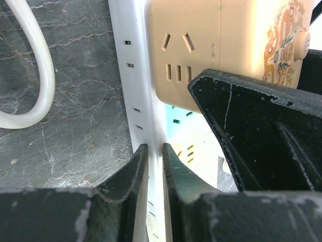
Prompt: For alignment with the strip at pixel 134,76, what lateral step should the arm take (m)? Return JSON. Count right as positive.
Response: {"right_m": -0.012}

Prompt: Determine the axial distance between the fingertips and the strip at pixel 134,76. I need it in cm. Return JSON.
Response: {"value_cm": 2.3}

